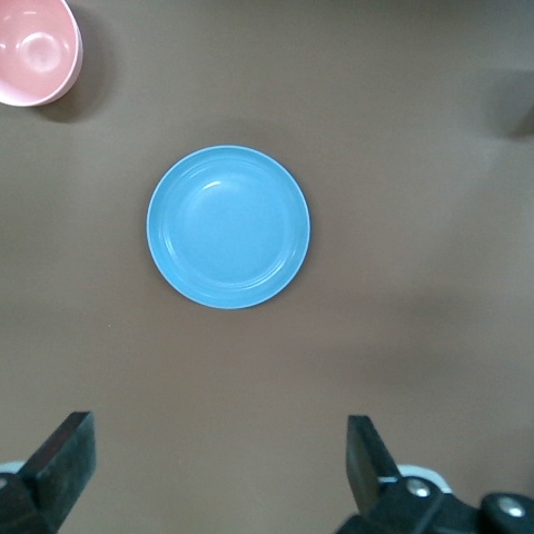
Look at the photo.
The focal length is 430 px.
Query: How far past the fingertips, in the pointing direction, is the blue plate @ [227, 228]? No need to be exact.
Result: 39 cm
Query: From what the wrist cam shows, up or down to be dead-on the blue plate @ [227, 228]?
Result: up
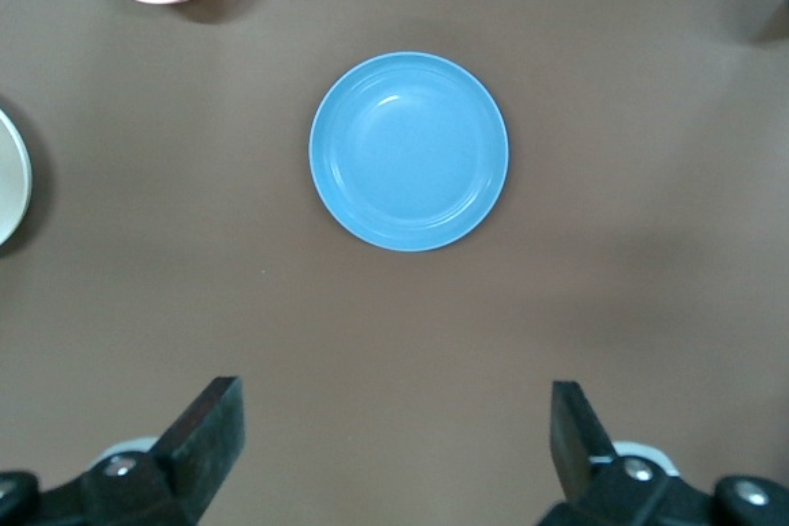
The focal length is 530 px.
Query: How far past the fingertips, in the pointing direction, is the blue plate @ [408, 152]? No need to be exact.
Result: 39 cm
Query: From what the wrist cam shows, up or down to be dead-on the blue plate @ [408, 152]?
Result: up
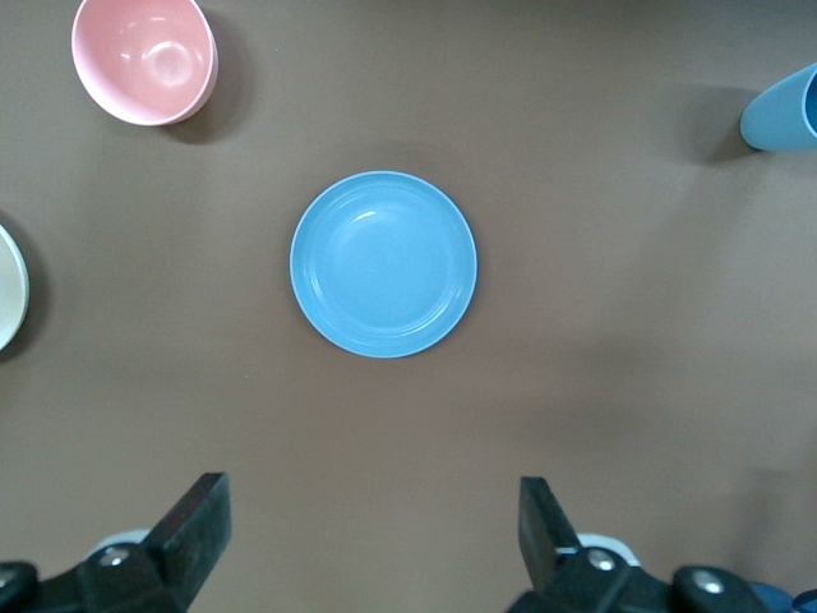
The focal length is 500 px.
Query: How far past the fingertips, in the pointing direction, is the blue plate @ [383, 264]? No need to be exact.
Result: 39 cm
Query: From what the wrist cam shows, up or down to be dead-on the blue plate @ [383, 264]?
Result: up
